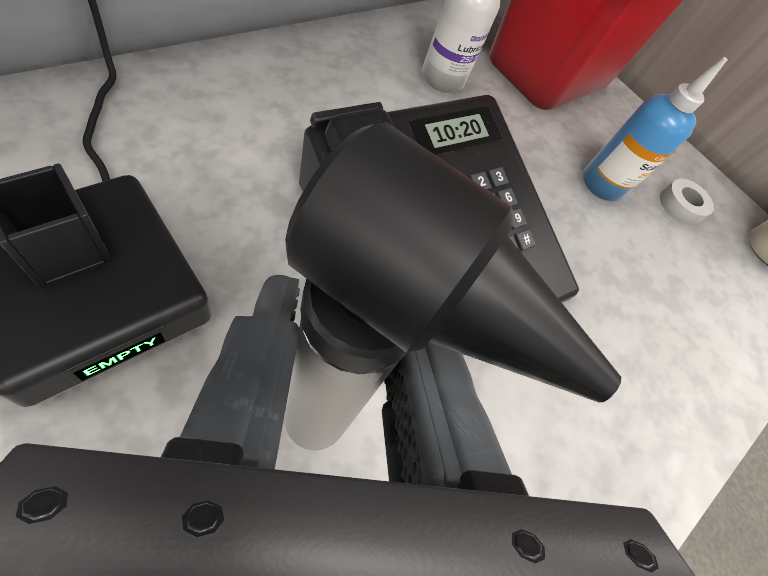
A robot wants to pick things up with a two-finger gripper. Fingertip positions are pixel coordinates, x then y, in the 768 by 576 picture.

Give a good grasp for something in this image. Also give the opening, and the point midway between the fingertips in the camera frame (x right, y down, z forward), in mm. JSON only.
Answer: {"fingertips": [[658, 181], [708, 228]], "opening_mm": 76, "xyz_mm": [348, -97, 518]}

